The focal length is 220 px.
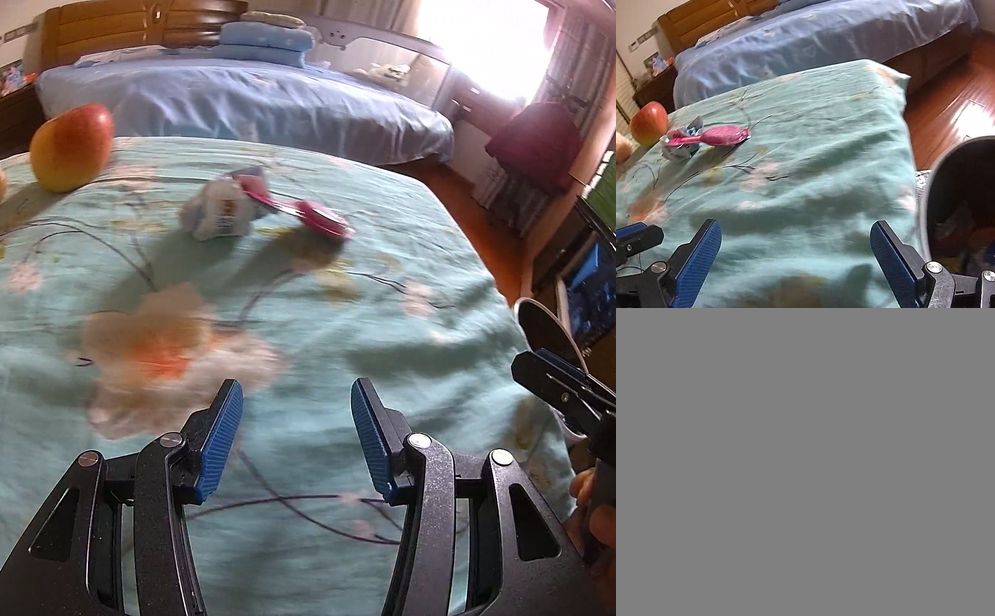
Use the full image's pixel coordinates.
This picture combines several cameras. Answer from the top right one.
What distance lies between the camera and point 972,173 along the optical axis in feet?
0.620

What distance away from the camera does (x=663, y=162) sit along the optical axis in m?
0.307

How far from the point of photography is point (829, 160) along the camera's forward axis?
0.624ft

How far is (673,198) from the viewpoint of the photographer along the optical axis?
22.6 centimetres

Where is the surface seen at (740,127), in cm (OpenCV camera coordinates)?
(-8.9, -3.8, 29.4)

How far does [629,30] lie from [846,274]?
278.0cm

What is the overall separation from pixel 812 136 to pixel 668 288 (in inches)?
7.48

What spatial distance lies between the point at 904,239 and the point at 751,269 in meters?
0.105

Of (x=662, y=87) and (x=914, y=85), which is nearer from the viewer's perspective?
(x=914, y=85)

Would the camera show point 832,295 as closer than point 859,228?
Yes

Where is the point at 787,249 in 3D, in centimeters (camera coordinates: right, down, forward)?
(-1.2, 6.6, 14.3)

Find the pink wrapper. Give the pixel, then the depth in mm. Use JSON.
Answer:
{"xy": [721, 135], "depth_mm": 252}

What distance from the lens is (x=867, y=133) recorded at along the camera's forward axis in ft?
0.644

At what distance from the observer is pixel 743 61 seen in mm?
523

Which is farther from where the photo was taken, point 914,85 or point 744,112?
point 914,85

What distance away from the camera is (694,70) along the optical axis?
1.749 ft

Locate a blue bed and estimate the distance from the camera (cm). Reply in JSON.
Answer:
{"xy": [825, 34], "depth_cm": 58.5}

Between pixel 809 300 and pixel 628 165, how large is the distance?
45.9 centimetres

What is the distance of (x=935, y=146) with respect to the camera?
2.514 feet
